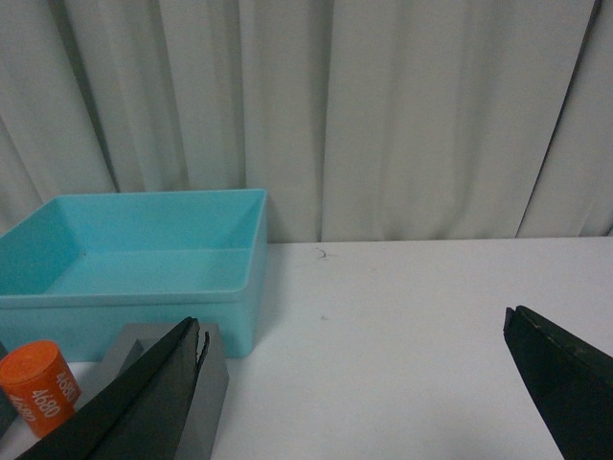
Do you need to move left to be aligned with the turquoise bin at (135, 307)? (yes/no)
yes

On which side, left or right, of the fingers is the orange cylinder at (38, 388)? Tell me briefly.
Left for the orange cylinder at (38, 388).

What's the hand-relative offset to the square-recess gray cube at (216, 379) (millimetres)? Answer in a sentence.
Travel 92 millimeters left, 223 millimeters down and 162 millimeters forward.

What is the vertical displacement of the orange cylinder at (38, 388) from the gripper axis in the end effector's frame (millimetres)? Tell me briefly.
Estimate: 199 millimeters down.

How much more forward travel do the fingers need to be level with the orange cylinder at (38, 388) (millimetres)? Answer in a sentence.
It's 132 millimeters.

how far ahead of the gripper tips is the turquoise bin at (135, 307) along its axis
Report lengths in millimetres. Answer in a sentence.
That'd be 208 millimeters.

